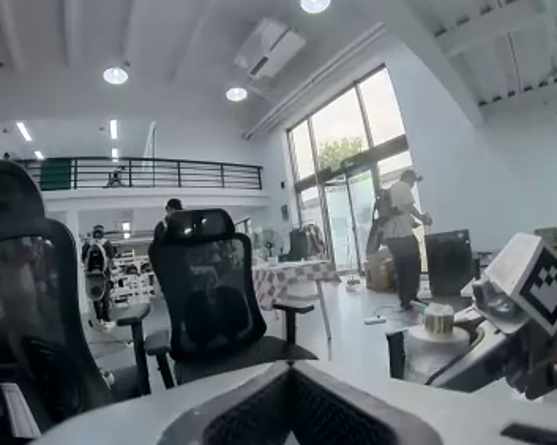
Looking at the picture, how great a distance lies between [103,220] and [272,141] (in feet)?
15.954

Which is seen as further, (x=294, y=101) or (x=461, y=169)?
(x=294, y=101)

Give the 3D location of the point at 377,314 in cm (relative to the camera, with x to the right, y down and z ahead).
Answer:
(122.2, 112.0, 264.5)

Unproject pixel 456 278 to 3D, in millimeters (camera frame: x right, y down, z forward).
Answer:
(2425, 720, 2716)

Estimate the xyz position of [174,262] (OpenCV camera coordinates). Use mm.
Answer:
(-497, 186, 1072)

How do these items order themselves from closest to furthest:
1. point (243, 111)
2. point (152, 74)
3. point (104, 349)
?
point (104, 349)
point (152, 74)
point (243, 111)

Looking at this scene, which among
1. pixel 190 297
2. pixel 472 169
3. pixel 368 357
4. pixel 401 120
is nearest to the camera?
pixel 190 297

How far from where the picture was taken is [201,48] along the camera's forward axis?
470.9 cm

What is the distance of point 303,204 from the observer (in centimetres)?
633.6

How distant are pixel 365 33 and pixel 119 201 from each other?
19.983 feet

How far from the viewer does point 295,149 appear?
21.390 ft

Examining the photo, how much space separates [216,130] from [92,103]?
130.48 inches

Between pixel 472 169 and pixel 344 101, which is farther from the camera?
pixel 344 101

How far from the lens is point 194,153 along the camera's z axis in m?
6.159

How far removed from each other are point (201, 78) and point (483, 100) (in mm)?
6120

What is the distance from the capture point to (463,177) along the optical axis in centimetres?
318.2

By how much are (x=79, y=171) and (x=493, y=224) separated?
26.467ft

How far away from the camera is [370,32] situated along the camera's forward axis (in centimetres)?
362.1

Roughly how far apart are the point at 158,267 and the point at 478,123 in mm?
4419

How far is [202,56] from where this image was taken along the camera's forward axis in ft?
16.233

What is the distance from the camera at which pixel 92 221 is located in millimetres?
4766

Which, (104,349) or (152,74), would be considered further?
(152,74)

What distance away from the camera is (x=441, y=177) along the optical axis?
3464 mm
